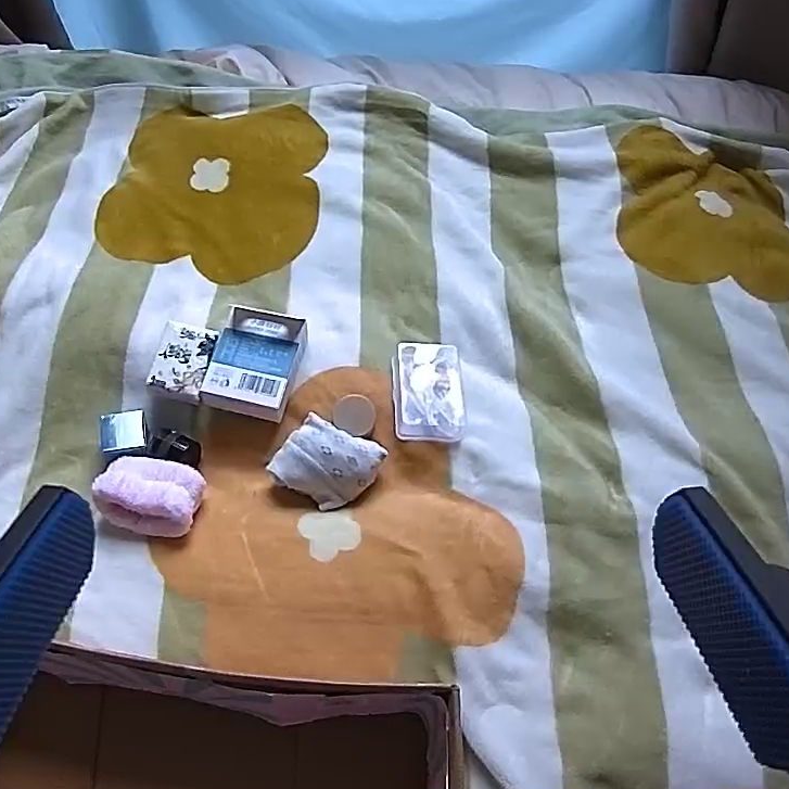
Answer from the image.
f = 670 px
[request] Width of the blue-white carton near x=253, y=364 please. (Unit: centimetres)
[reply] 7.1
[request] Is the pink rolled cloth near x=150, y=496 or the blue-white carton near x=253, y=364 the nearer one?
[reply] pink rolled cloth
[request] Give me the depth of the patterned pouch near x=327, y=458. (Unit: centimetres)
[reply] 47.5
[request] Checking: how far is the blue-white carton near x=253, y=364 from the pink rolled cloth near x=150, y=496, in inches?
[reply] 5.3
